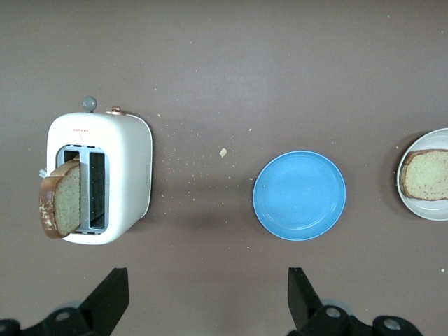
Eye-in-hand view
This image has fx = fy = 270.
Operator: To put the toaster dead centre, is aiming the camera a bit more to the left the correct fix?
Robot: yes
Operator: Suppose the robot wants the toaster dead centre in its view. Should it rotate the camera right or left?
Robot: left
